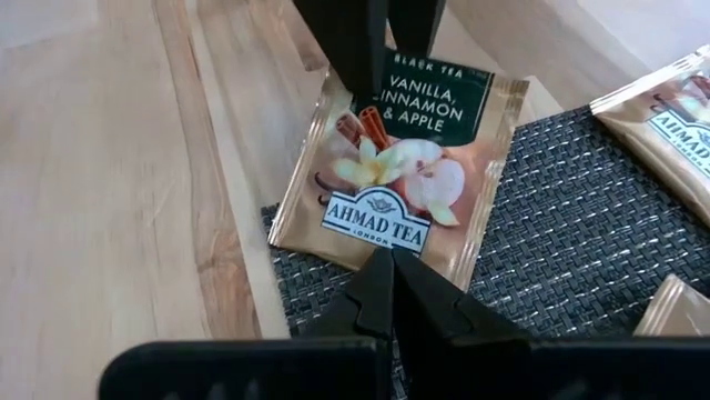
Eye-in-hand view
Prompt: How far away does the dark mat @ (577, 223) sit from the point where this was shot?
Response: 4.1 inches

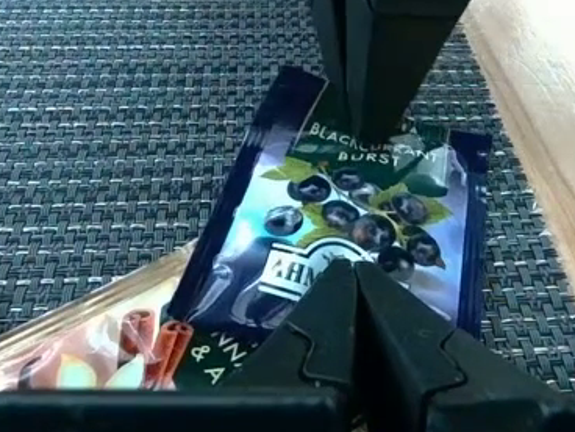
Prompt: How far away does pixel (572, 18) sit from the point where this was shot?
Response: 10.3 inches

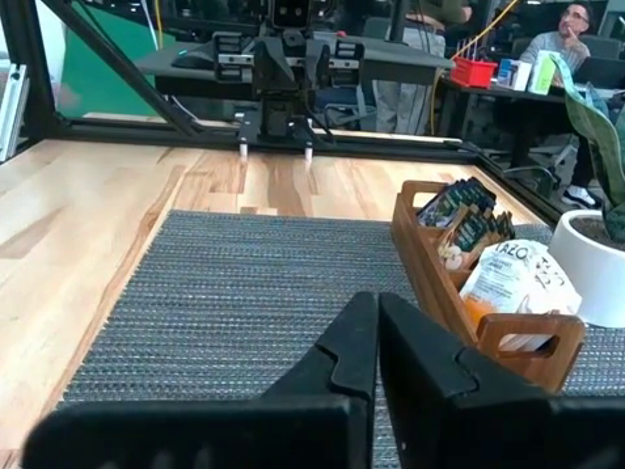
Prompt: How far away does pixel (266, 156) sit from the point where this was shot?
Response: 25.5 inches

